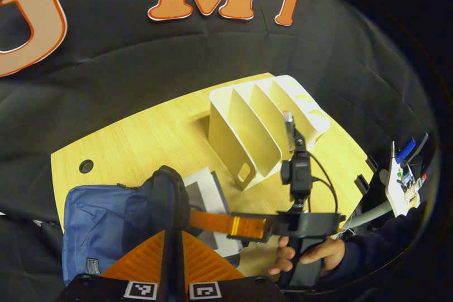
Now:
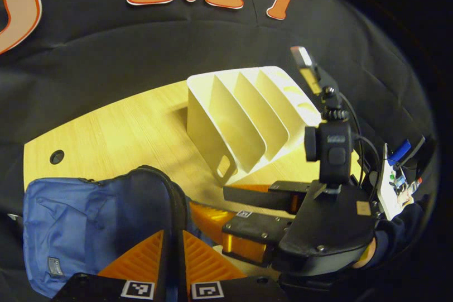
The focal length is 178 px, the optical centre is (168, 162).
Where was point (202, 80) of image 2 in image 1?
[222, 93]
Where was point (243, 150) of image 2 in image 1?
[261, 157]
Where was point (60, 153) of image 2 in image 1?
[89, 162]
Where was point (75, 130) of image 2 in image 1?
[102, 141]
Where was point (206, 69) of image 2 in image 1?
[222, 78]
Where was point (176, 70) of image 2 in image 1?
[194, 80]
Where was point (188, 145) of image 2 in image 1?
[210, 153]
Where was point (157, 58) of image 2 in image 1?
[177, 71]
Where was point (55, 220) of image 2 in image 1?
[95, 224]
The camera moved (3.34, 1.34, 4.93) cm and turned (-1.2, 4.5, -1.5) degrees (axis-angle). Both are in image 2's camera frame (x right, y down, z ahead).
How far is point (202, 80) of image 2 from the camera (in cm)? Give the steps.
Same point in image 1: (222, 93)
Lens distortion: too large to triangulate
Depth ≈ 41.2 cm
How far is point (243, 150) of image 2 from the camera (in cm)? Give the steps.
Same point in image 1: (261, 157)
Lens distortion: too large to triangulate
Depth ≈ 43.7 cm
